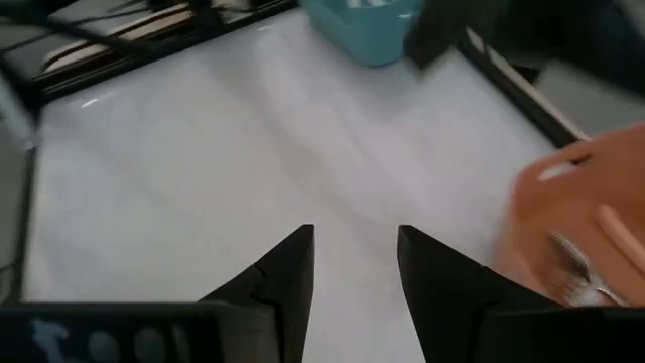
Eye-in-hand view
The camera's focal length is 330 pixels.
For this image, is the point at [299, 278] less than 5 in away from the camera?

yes

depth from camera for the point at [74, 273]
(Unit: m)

around 0.435 m

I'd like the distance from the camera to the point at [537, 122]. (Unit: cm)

around 45.2 cm

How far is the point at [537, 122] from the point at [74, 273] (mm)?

around 673 mm

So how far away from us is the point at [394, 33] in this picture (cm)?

around 48.2 cm

